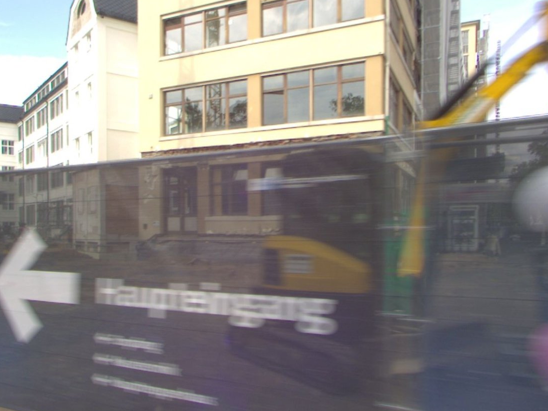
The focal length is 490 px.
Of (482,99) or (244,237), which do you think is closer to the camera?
(244,237)

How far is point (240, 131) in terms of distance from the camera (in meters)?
24.8

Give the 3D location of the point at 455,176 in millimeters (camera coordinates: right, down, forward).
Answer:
(845, -126, 2403)

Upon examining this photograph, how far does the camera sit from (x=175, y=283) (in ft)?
9.53

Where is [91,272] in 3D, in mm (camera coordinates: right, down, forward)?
(-1231, 434, 3210)

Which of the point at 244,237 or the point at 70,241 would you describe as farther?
the point at 70,241

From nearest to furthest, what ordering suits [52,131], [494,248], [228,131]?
[494,248], [228,131], [52,131]

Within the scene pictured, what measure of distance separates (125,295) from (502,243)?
2.17 m

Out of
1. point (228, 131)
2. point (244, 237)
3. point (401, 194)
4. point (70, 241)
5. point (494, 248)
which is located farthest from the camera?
point (228, 131)

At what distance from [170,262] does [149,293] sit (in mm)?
270

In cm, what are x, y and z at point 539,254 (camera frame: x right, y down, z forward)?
(113, 21, 222)

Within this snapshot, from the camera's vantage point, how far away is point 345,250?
257 centimetres

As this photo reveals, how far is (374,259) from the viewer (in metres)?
2.52

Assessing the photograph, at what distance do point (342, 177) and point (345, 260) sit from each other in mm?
418

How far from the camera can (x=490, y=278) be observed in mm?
2306

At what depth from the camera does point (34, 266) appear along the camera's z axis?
3.45m

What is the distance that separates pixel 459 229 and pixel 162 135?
25618 mm

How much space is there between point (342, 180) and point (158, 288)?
1298 mm

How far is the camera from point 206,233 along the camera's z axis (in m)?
2.91

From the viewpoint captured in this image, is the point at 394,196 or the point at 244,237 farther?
the point at 244,237

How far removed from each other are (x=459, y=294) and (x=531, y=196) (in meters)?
0.51

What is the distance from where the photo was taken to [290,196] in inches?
108

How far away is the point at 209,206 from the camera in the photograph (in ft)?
9.59
